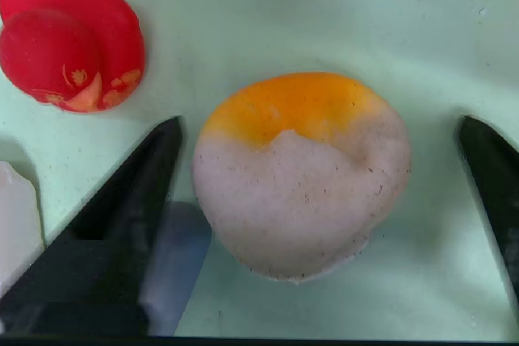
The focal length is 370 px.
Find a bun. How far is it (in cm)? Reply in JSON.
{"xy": [301, 176], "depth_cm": 9.6}
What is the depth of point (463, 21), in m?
0.135
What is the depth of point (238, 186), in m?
0.099
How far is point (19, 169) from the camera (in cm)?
15.3
